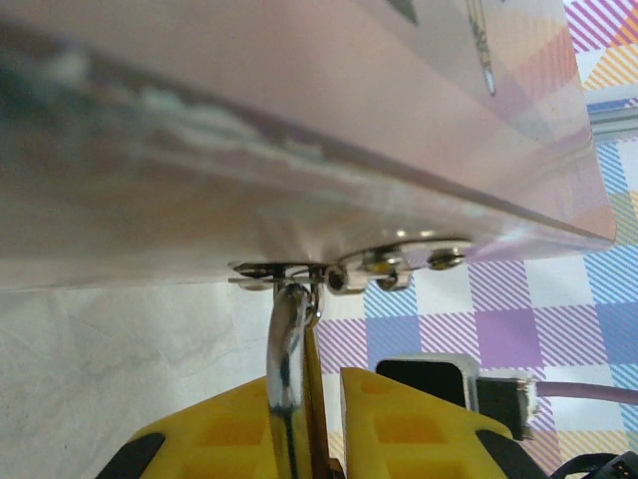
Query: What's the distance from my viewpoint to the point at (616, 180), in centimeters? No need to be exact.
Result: 64 cm
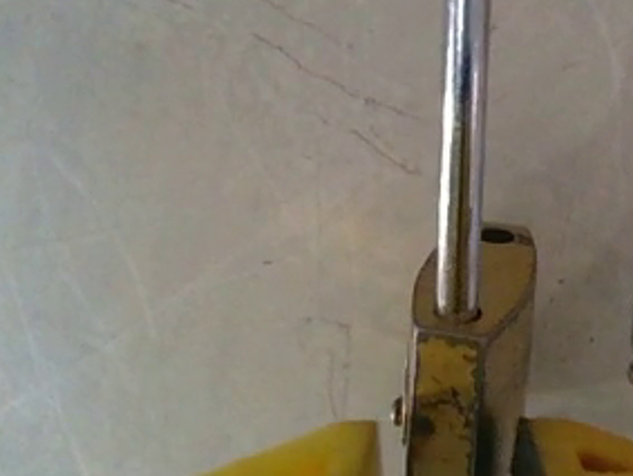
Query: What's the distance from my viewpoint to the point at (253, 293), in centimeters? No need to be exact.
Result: 13 cm
